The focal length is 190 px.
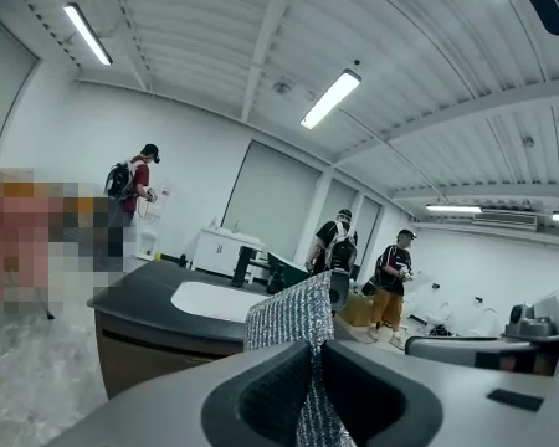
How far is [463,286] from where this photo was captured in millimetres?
2766

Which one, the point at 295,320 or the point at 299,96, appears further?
the point at 299,96

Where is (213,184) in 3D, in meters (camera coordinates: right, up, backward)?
(-1.165, 0.695, -3.308)

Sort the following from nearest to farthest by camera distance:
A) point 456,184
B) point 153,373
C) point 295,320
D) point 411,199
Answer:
1. point 295,320
2. point 153,373
3. point 456,184
4. point 411,199

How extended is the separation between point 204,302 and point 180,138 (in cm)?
341.8

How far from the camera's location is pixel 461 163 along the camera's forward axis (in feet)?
6.536

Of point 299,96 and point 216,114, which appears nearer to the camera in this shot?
point 299,96

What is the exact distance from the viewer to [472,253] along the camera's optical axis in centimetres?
283.0

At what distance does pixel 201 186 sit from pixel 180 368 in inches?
126.71

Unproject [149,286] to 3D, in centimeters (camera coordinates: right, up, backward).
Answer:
(-43.2, -18.9, -54.9)

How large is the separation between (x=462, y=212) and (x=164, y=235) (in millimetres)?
6075

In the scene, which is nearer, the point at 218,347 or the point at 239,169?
the point at 218,347

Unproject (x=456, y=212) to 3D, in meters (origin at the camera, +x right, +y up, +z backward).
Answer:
(4.091, 0.408, -3.279)

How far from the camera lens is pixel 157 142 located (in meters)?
2.994

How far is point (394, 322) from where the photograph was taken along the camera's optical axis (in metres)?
2.207

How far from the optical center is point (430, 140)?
1.998 m

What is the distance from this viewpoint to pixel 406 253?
2.428 m

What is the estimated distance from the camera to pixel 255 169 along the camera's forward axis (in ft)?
11.741

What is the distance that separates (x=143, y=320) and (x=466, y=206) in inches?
164.95

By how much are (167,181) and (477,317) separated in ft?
21.176

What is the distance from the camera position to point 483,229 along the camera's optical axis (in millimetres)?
2513

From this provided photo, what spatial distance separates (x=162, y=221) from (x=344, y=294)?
3063 mm

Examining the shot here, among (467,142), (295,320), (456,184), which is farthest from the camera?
(456,184)
